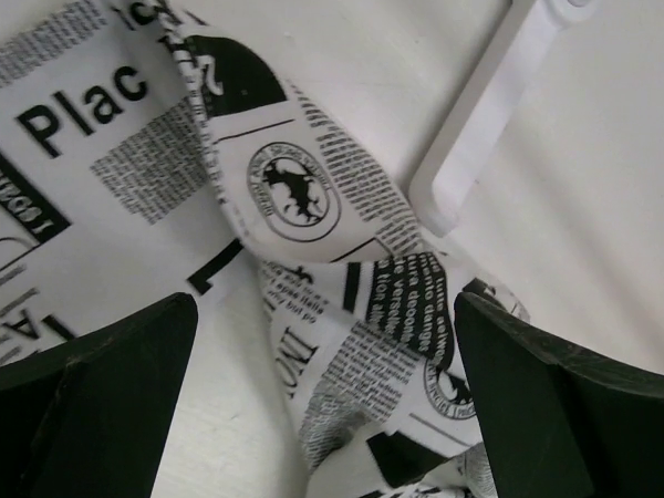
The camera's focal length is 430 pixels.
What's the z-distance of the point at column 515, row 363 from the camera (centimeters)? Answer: Looks like 9.8 centimeters.
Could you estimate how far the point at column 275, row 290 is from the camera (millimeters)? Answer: About 200 millimeters from the camera.
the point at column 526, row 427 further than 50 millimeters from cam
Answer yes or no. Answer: yes
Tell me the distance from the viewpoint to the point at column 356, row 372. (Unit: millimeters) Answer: The depth is 202 millimeters.
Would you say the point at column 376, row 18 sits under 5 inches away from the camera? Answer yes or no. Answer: no
